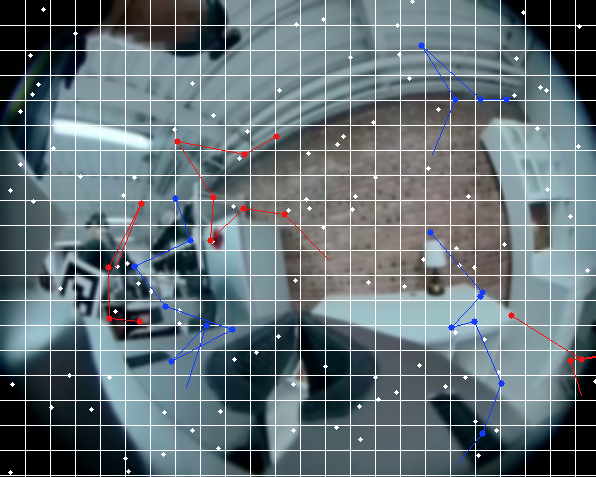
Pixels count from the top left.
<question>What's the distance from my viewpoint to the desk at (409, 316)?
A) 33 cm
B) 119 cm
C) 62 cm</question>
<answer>C) 62 cm</answer>
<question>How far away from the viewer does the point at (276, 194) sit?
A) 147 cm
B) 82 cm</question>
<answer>A) 147 cm</answer>
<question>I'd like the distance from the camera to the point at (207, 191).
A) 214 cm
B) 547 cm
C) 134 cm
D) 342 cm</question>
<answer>A) 214 cm</answer>
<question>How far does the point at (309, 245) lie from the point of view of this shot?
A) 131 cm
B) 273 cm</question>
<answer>A) 131 cm</answer>
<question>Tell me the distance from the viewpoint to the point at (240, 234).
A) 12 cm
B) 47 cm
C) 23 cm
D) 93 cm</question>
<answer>D) 93 cm</answer>
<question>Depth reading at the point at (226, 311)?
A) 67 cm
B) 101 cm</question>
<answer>B) 101 cm</answer>
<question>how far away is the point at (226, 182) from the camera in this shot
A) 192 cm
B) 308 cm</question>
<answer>A) 192 cm</answer>
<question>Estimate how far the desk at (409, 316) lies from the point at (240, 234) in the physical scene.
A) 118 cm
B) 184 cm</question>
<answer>A) 118 cm</answer>
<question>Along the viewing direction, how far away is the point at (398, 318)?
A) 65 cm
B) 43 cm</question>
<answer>A) 65 cm</answer>
